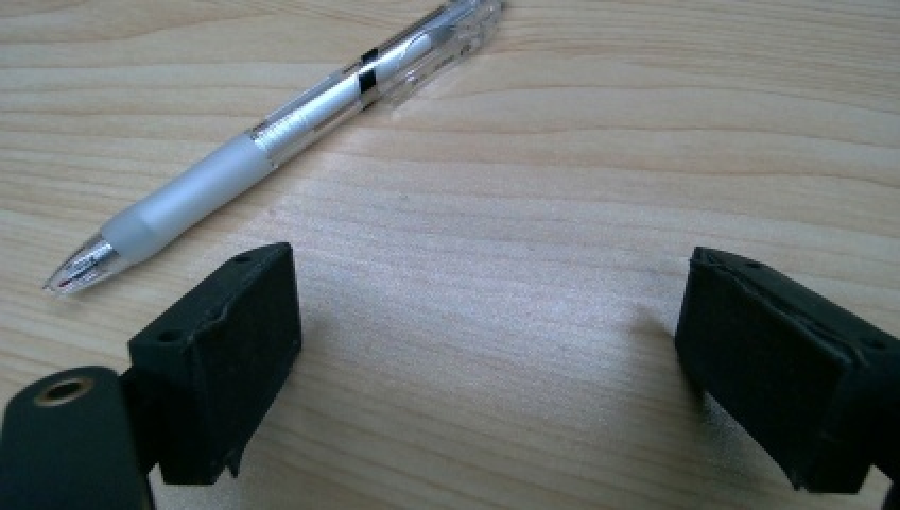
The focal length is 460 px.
Reading across the image the way English is read, which one comes later, the white grip at (141,228) or the pen at (397,66)?
a: the pen b: the white grip
-> a
If I tell a helper to swap the pen at (397,66) with the white grip at (141,228), in which direction would they carry the white grip at (141,228) across the image, right or left?
a: left b: right
-> b
